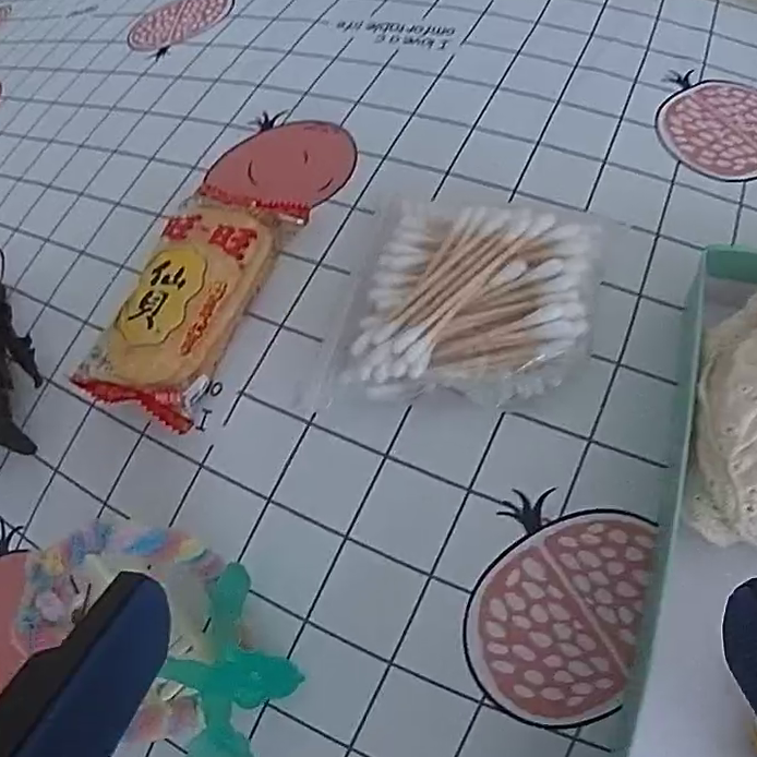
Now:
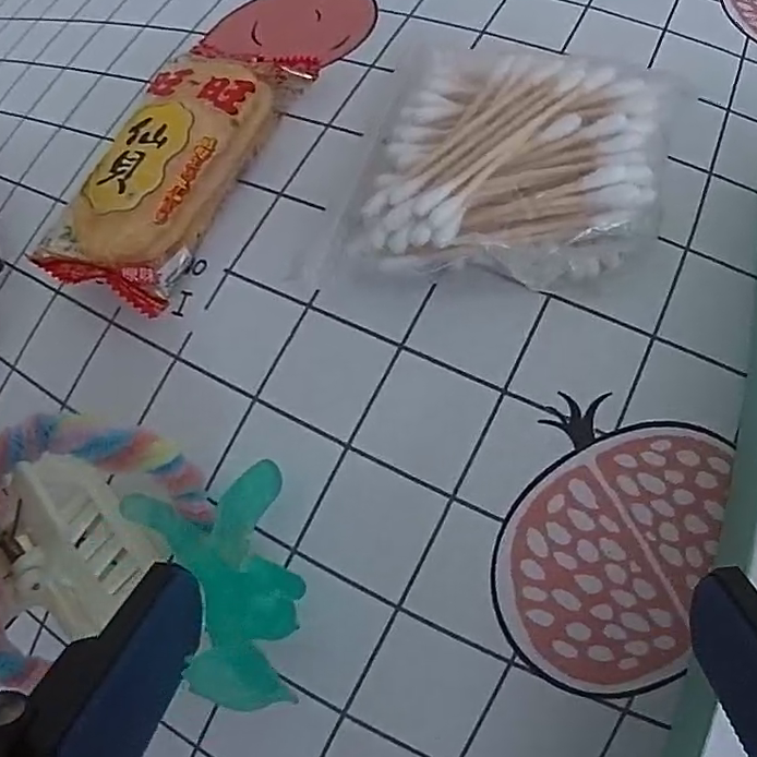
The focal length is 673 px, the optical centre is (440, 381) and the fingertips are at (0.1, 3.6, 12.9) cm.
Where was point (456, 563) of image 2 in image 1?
[435, 627]
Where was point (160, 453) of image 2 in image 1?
[193, 547]
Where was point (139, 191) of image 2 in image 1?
[165, 327]
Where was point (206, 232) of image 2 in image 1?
[221, 360]
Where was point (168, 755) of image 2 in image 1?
out of view
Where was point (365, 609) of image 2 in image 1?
[365, 665]
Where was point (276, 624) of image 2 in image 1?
[294, 678]
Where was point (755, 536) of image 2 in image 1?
[659, 605]
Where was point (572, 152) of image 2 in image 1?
[518, 293]
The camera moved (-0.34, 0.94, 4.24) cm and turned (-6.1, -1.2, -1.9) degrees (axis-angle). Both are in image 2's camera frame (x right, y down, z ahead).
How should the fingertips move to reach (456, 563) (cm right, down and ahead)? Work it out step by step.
Same point in image 1: (435, 627)
Lens distortion: too large to triangulate
Depth by eye ≈ 15.1 cm
Right of the camera = (x - centre x) * depth / focal length = (456 - 440) * 15.1 / 673 = 0.4 cm
Down from the camera = (y - centre y) * depth / focal length = (563 - 381) * 15.1 / 673 = 4.1 cm
From the fingertips = (right, down, depth) - fingertips = (0.4, 4.1, 15.1) - (0.1, 3.6, 12.9) = (0.3, 0.5, 2.2) cm
Would the fingertips close on that exact spot? no
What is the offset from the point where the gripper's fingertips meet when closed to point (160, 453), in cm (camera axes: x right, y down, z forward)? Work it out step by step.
Same point in image 1: (193, 547)
Lens distortion: noticeable, but triangulation still works here
Corrected for the turn = (193, 547) rotated by (6.1, 1.2, 1.9) degrees = (209, 464)
Parallax in x = 209 - 160 = 49 px
Pixels from centre = 209 - 440 = -231 px
Depth = (focal length * move right - pixels from centre * move ahead) / parallax = (673 * (-0.34) - (-231) * 4.24) / 49 = (-228.82 - (-979.44)) / 49 = 750.62 / 49 = 15.3 cm
Right of the camera ≈ -6.8 cm
Down from the camera ≈ 1.7 cm
From the fingertips = (right, down, depth) - fingertips = (-6.8, 1.7, 15.3) - (0.1, 3.6, 12.9) = (-6.9, -1.9, 2.4) cm
Would the fingertips close on that exact spot? no
